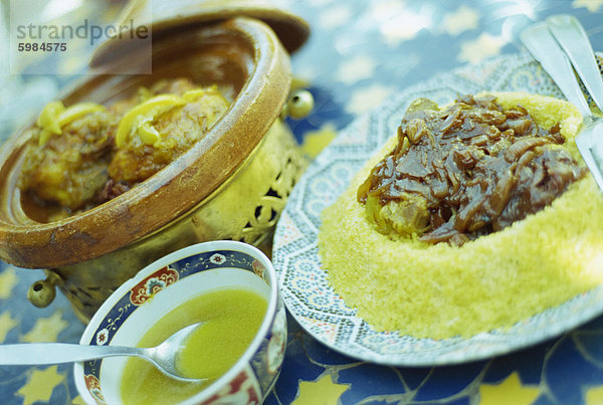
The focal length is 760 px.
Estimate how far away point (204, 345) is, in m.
0.528
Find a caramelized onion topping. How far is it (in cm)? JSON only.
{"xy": [465, 172], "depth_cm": 52.9}
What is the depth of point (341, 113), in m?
0.772
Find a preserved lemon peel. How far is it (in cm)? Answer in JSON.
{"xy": [145, 119], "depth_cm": 62.9}
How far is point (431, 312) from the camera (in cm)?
50.5
